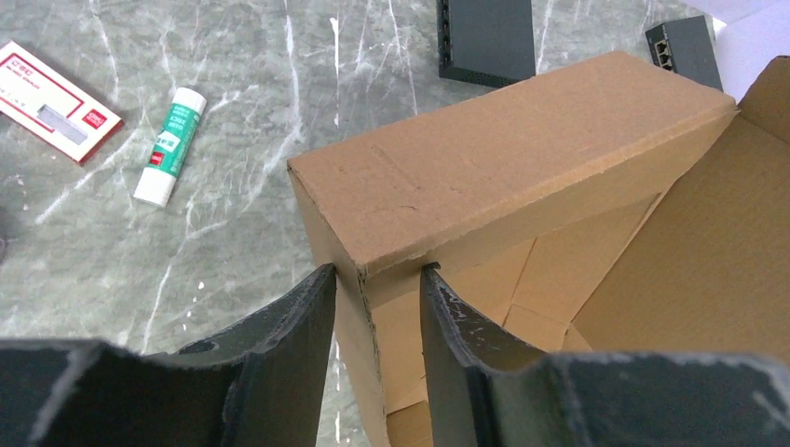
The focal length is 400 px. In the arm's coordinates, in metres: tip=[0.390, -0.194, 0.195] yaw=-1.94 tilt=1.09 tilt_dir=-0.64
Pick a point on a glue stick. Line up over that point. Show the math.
Glue stick: pixel (160, 172)
Going straight down, the gripper lands at: (377, 273)
Error right in the picture ≈ -0.084 m
Error up in the picture ≈ 0.065 m
Picture right, in the arm's axes = (cos(yaw), sin(yaw)) = (cos(-1.94), sin(-1.94)) = (-0.361, -0.933)
Picture up, in the arm's axes = (-sin(yaw), cos(yaw)) = (0.933, -0.361)
Move = error right × picture right + error up × picture up = -0.084 × (-0.361, -0.933) + 0.065 × (0.933, -0.361) = (0.091, 0.055) m
Target = tip + move = (0.390, -0.194) + (0.091, 0.055) = (0.481, -0.139) m
Length of the move = √(0.091² + 0.055²) = 0.106 m
Lined up to begin with (within 0.02 m)? 0.106 ≥ 0.02, so no
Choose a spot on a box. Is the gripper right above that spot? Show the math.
Box: pixel (67, 118)
Going straight down, the gripper lands at: (377, 273)
Error right in the picture ≈ -0.137 m
Error up in the picture ≈ 0.093 m
Picture right, in the arm's axes = (cos(yaw), sin(yaw)) = (cos(-1.94), sin(-1.94)) = (-0.361, -0.933)
Picture up, in the arm's axes = (-sin(yaw), cos(yaw)) = (0.933, -0.361)
Move = error right × picture right + error up × picture up = -0.137 × (-0.361, -0.933) + 0.093 × (0.933, -0.361) = (0.136, 0.094) m
Target = tip + move = (0.390, -0.194) + (0.136, 0.094) = (0.526, -0.100) m
Length of the move = √(0.136² + 0.094²) = 0.165 m
Lined up (within 0.02 m)? 0.165 ≥ 0.02, so no
